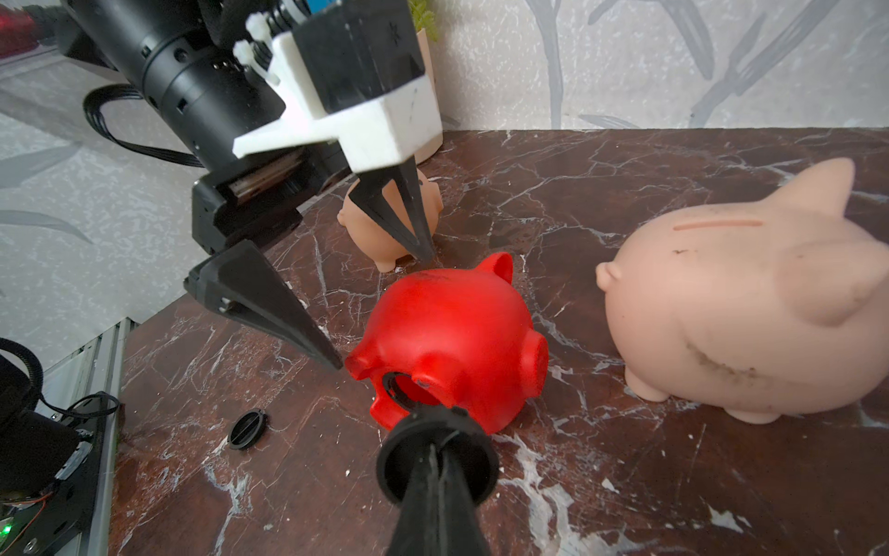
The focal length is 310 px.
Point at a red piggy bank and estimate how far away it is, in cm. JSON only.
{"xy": [452, 346], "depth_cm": 16.3}
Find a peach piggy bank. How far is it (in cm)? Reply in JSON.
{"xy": [748, 290], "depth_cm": 13.3}
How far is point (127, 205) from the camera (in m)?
0.54
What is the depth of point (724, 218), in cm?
15.2
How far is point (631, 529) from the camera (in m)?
0.16
